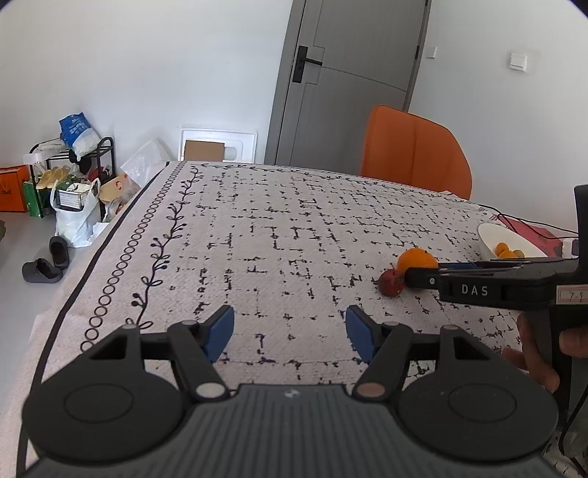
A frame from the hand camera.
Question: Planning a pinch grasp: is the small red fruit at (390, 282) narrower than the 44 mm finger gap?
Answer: yes

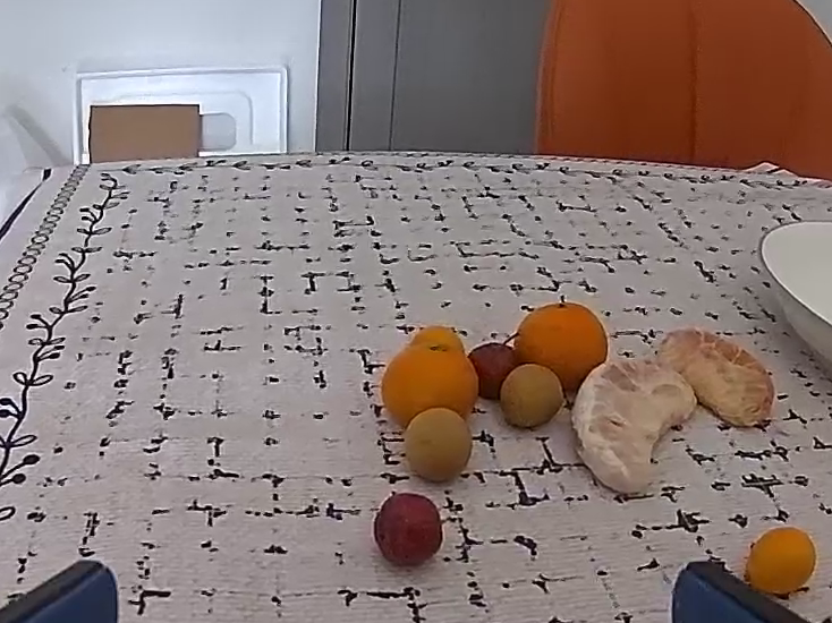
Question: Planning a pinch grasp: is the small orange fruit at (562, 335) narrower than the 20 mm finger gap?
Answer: no

